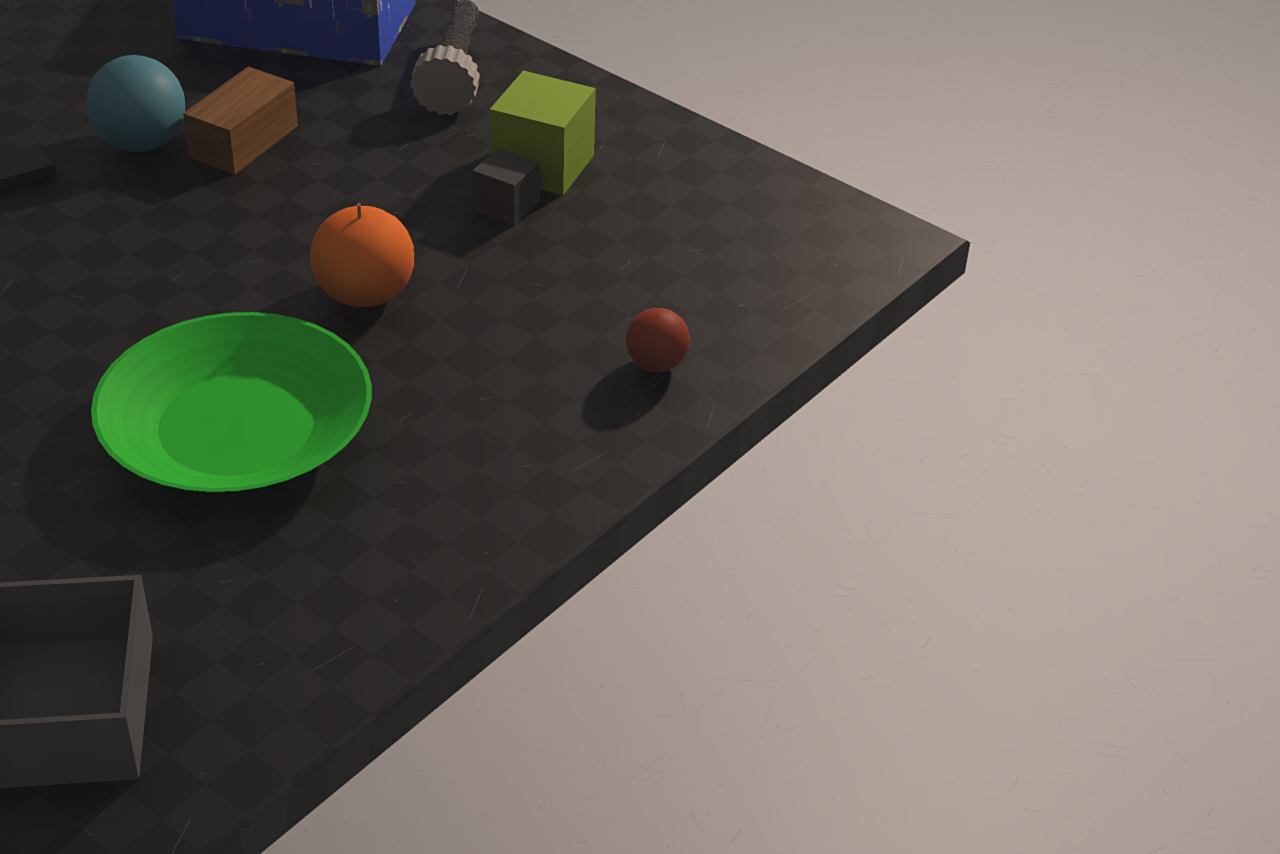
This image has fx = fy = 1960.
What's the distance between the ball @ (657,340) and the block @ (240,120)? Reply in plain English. The estimated distance from the block @ (240,120) to the ball @ (657,340) is 0.36 meters.
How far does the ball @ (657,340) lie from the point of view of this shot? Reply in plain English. The distance between the lens and the ball @ (657,340) is 1.19 meters.
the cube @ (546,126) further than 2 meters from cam No
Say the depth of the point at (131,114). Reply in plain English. The point at (131,114) lies at roughly 1.33 meters from the camera.
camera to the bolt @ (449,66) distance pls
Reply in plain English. Seen from the camera, the bolt @ (449,66) lies at a depth of 1.40 meters.
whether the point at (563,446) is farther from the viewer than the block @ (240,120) No
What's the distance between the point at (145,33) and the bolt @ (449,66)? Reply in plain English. A string stretched from the point at (145,33) to the bolt @ (449,66) would measure 0.27 meters.
